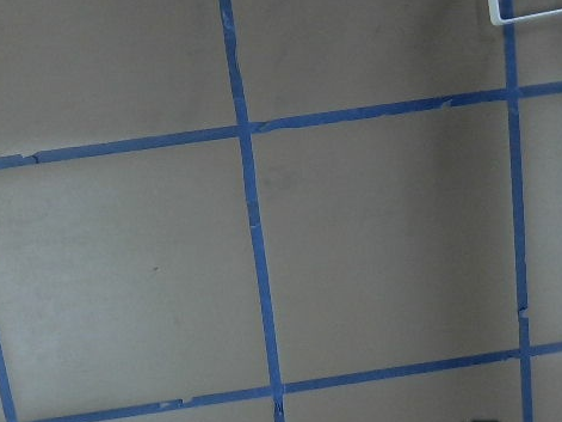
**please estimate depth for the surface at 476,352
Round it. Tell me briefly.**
It's roughly 53 cm from the lens.

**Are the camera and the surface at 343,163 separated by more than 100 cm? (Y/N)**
N.

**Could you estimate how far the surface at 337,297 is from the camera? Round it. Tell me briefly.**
About 51 cm from the camera.

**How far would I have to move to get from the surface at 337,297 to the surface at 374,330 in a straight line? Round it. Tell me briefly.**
The distance is about 5 cm.

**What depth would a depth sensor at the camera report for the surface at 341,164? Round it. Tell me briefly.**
Close to 49 cm.

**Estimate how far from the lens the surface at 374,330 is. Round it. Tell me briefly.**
It's roughly 52 cm from the lens.

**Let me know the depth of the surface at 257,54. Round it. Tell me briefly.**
It's 48 cm away.

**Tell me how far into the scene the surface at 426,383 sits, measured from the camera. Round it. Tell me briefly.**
53 cm or so.

